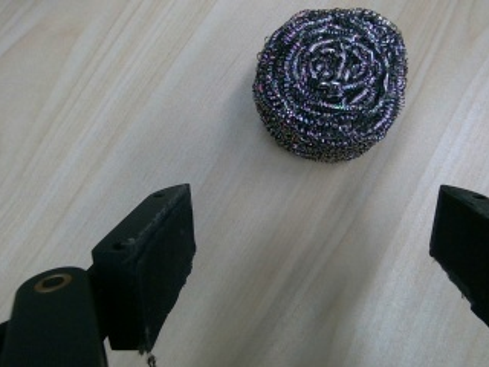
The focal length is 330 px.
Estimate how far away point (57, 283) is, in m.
0.07
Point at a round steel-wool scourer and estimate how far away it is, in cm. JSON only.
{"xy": [332, 69], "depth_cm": 11.5}
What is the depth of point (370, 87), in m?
0.11
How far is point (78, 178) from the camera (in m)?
0.15
